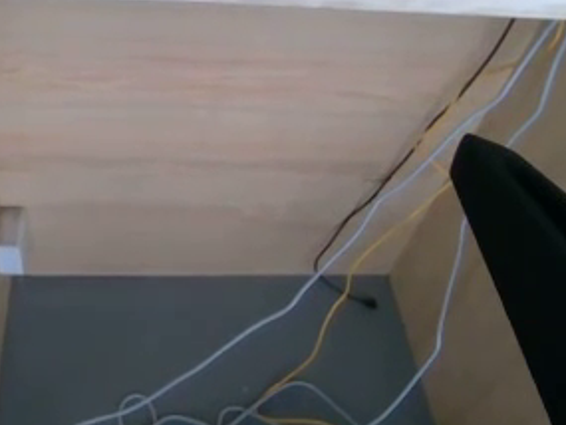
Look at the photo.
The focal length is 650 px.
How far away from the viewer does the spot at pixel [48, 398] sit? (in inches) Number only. 43.0
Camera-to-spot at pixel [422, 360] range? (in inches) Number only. 50.5
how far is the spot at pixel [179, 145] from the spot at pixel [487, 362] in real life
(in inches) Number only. 22.6
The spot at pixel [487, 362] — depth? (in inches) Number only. 43.6
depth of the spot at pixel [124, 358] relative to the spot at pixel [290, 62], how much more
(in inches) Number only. 9.5
